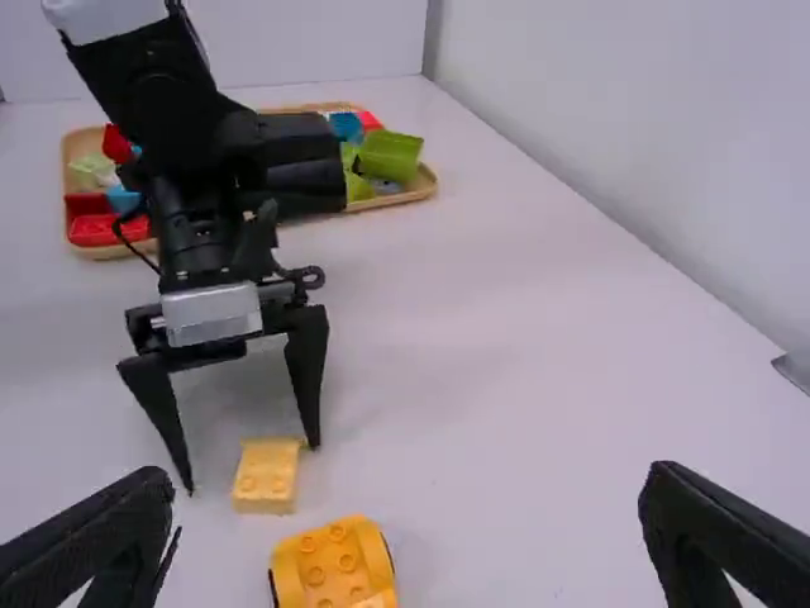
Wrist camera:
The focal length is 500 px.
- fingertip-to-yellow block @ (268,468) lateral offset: Left 8 centimetres.
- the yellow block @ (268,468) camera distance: 29 centimetres.
